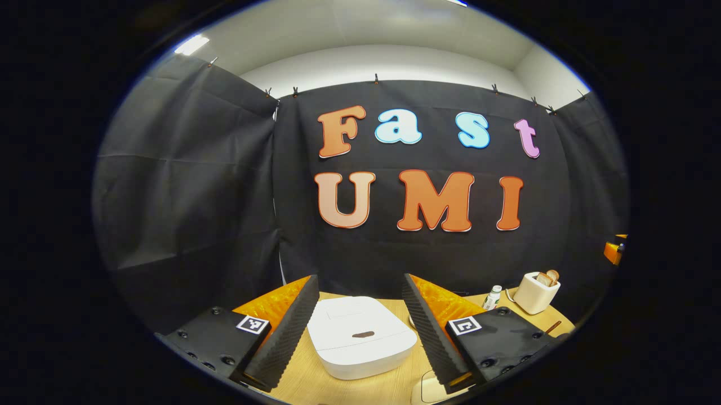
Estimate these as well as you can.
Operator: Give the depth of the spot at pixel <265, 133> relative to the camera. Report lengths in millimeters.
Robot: About 938mm.
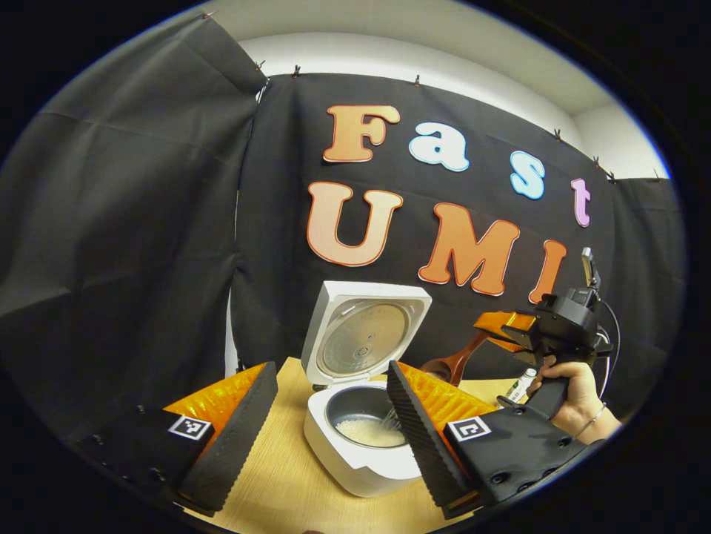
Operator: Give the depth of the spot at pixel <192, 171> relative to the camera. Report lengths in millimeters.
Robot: About 529mm.
